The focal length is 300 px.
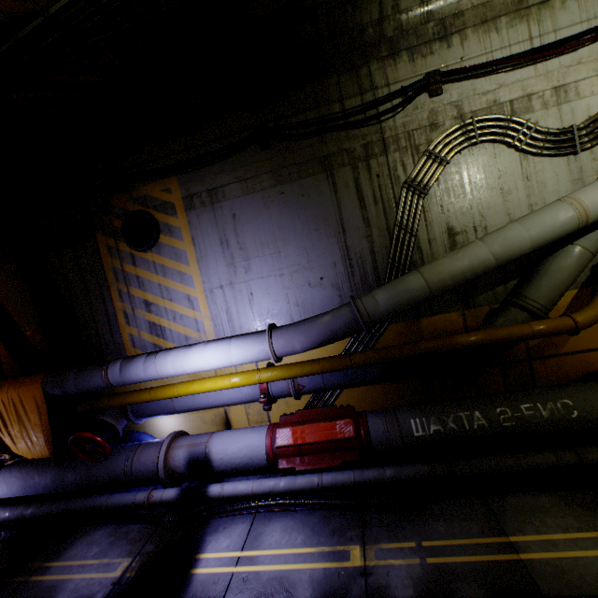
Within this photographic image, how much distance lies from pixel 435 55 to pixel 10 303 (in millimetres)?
9903

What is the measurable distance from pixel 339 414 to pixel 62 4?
666 centimetres

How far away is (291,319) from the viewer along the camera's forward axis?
18.9 ft

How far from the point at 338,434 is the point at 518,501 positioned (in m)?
2.24

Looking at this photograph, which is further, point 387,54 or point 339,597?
point 387,54

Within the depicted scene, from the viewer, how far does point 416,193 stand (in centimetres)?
511

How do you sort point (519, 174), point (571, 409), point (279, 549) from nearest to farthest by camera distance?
point (279, 549) < point (571, 409) < point (519, 174)

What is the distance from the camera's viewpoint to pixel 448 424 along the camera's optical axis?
4.27 m

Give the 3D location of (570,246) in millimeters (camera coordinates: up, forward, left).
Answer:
(757, 4285, -3890)

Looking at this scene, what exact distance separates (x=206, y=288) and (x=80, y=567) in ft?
14.5

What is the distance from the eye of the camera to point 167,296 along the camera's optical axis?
614 centimetres

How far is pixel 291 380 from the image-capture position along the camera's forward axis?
5043mm

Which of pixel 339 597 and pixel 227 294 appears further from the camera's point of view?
pixel 227 294

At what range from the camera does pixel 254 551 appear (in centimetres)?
362

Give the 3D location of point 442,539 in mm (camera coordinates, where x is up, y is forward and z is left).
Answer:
(-2615, 3250, -1559)

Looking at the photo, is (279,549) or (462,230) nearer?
(279,549)

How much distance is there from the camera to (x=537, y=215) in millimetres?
3918

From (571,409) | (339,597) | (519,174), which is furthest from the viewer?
(519,174)

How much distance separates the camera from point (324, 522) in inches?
150

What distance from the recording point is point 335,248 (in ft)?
18.0

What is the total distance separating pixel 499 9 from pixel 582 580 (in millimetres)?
7380

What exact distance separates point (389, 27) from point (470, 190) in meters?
3.03

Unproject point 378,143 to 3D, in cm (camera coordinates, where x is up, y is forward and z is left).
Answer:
(271, 521, -139)
